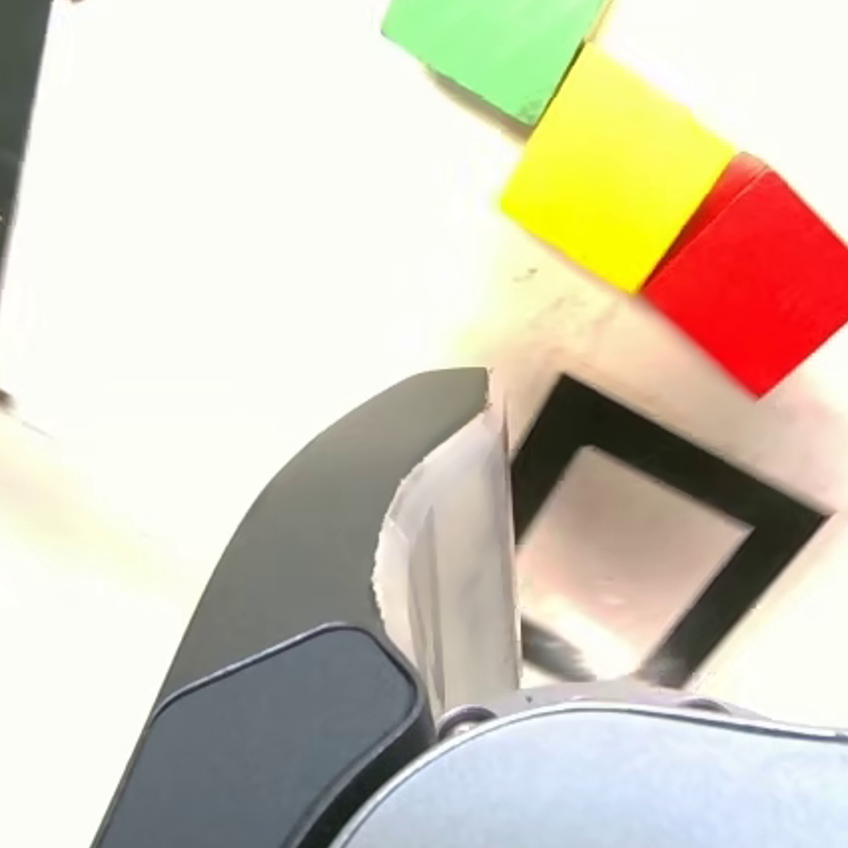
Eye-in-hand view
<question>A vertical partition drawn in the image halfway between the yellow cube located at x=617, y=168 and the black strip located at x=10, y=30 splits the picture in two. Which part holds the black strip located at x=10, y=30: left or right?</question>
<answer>Left</answer>
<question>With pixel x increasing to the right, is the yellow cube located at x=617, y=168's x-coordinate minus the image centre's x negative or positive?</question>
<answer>Positive</answer>
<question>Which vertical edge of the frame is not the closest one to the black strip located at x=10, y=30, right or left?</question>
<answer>Right</answer>
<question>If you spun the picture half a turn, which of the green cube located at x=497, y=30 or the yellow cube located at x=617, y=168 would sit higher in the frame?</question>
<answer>The yellow cube</answer>
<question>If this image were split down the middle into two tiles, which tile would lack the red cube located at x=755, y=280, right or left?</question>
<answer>Left</answer>
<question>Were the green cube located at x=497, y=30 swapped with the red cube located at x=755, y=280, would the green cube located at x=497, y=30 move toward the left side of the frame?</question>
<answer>No</answer>
